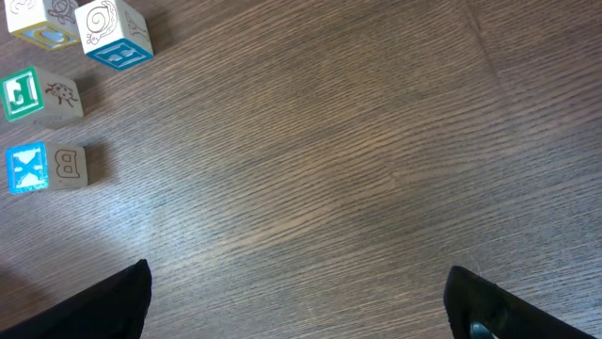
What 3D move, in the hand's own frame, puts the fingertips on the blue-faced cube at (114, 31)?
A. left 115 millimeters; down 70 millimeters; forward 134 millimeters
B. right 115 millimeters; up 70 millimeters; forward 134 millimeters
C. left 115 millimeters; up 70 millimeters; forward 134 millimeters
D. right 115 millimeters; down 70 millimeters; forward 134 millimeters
C
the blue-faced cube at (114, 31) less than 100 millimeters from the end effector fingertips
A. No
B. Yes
A
